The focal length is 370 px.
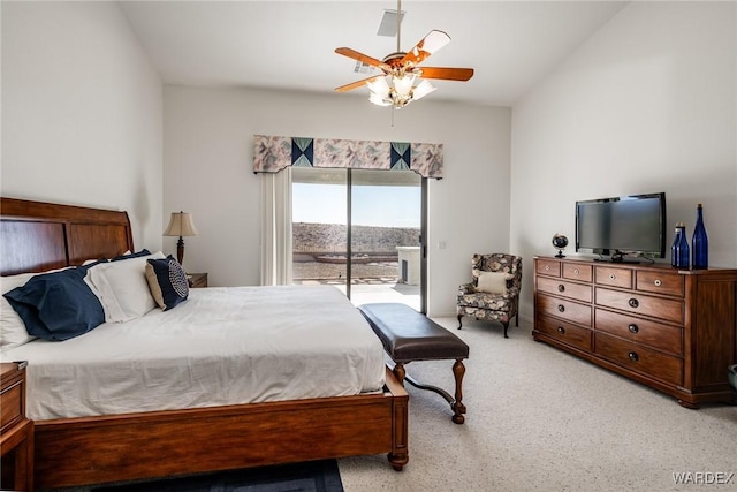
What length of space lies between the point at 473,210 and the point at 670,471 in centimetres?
389

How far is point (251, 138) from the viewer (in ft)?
15.8

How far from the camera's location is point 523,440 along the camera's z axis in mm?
2166

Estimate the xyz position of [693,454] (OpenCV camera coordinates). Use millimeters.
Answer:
(1797, 1152, 2035)

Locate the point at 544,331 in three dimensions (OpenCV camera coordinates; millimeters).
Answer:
(1942, 943, 4074)

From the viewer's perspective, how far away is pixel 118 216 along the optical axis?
326 cm

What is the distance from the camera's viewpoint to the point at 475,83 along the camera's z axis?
4.70m

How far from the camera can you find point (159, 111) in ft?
14.8

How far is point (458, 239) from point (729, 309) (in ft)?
10.1

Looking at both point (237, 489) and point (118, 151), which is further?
point (118, 151)

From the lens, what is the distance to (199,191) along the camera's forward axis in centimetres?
472

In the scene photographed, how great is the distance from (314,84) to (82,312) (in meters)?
3.78

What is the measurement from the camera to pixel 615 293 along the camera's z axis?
3178mm

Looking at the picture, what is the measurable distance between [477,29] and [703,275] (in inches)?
112

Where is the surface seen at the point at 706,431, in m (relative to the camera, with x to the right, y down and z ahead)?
(2.09, 1.15, 2.28)

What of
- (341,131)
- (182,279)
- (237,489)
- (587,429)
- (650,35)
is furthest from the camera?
(341,131)

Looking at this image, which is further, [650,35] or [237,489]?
[650,35]

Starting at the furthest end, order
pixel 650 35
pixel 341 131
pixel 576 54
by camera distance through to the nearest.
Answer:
pixel 341 131 > pixel 576 54 > pixel 650 35

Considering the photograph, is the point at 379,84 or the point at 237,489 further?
the point at 379,84

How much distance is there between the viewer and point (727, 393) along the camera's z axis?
261cm

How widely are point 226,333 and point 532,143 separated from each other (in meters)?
4.66

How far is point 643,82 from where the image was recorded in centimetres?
339

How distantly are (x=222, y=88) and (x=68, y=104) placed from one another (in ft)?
7.91
